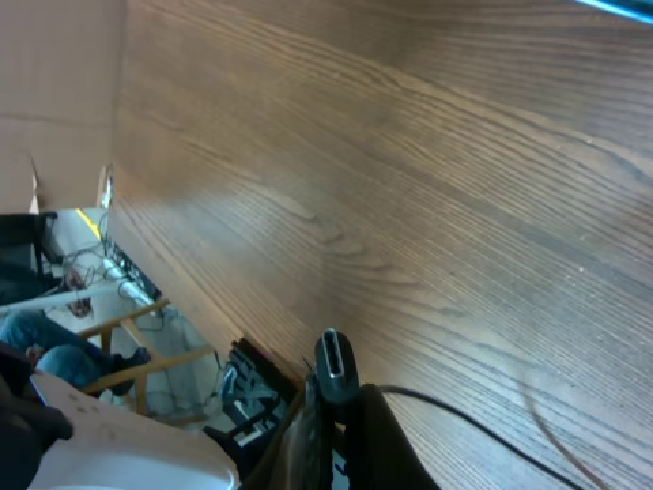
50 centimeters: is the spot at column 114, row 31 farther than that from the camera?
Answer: Yep
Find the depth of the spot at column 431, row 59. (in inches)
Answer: 13.9 inches
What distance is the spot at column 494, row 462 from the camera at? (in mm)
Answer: 363 millimeters
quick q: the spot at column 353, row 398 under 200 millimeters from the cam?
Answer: Yep
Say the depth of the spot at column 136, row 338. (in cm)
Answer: 239.4 centimeters
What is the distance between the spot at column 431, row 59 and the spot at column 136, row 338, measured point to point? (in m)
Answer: 2.399 meters
